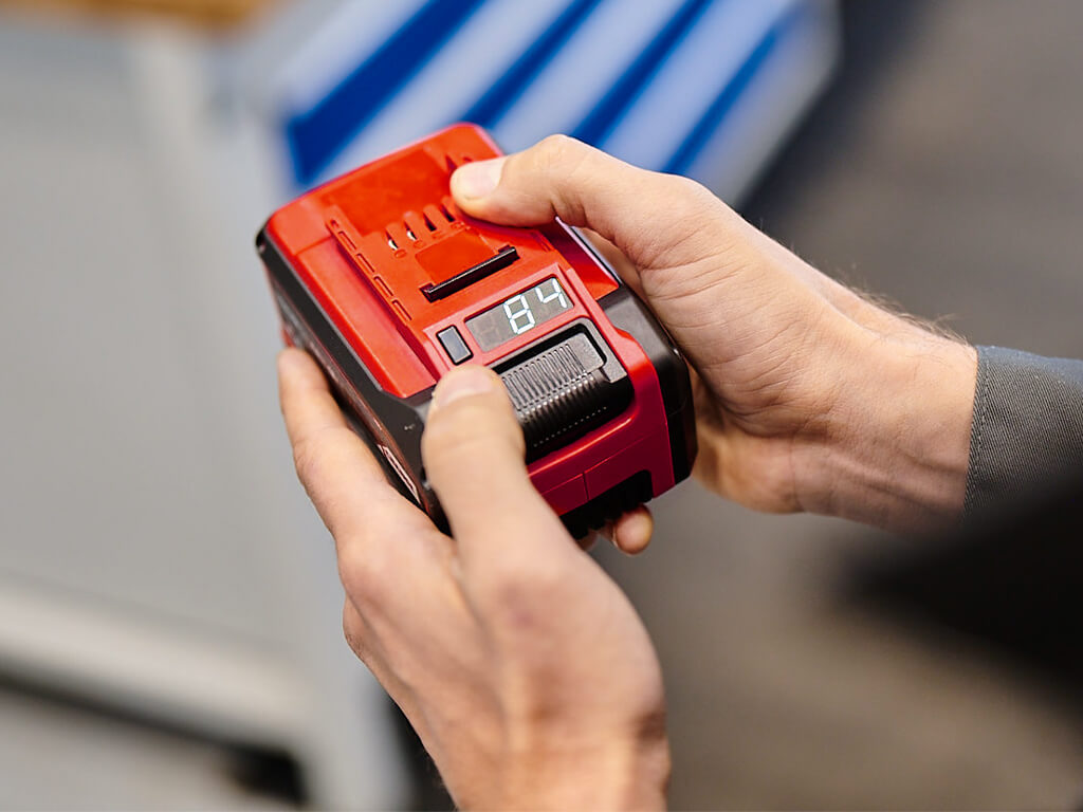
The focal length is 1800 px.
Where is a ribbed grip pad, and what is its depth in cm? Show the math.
Location: (563, 394)
Endpoints: (519, 422), (622, 369)
Apparent size = √((622 - 519)² + (422 - 369)²) = 116 px
Real size ≈ 3.0 cm
Distance = focal length · real size / apparent size = 1800 · 3.0 / 116 = 46.6 cm
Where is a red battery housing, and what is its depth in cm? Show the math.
Location: (478, 310)
Endpoints: (286, 206), (689, 468)
Apparent size = √((689 - 286)² + (468 - 206)²) = 481 px
Real size ≈ 13.0 cm
Distance = focal length · real size / apparent size = 1800 · 13.0 / 481 = 48.6 cm
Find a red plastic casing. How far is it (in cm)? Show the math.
Location: (434, 244)
Endpoints: (319, 186), (683, 472)
Apparent size = √((683 - 319)² + (472 - 186)²) = 463 px
Real size ≈ 12.7 cm
Distance = focal length · real size / apparent size = 1800 · 12.7 / 463 = 49.4 cm
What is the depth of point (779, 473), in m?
0.579
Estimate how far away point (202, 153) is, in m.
0.661
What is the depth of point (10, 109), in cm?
67.5
